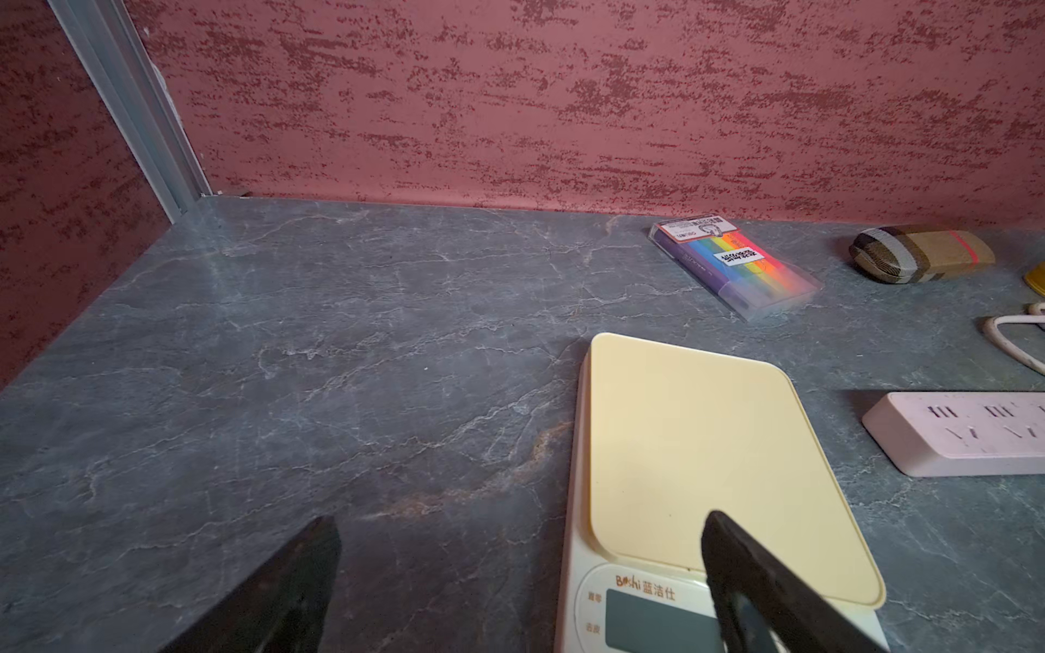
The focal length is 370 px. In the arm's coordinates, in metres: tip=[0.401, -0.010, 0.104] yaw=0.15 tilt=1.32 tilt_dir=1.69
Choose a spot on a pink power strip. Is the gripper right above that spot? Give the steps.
Pink power strip: at (945, 433)
Spot straight below the gripper: (496, 624)
Error right in the image ≈ 0.265 m
Error up in the image ≈ 0.084 m
Image right, in the arm's axes = (cos(yaw), sin(yaw)) = (cos(0.15), sin(0.15)) = (0.989, 0.149)
Image up, in the arm's axes = (-sin(yaw), cos(yaw)) = (-0.149, 0.989)
Move = error right · image right + error up · image up = 0.265 · (0.989, 0.149) + 0.084 · (-0.149, 0.989) = (0.250, 0.123) m
Target = tip + move = (0.401, -0.010) + (0.250, 0.123) = (0.651, 0.113) m
Length of the move = √(0.250² + 0.123²) = 0.279 m
Lined up (within 0.02 m)? 0.279 ≥ 0.02, so no
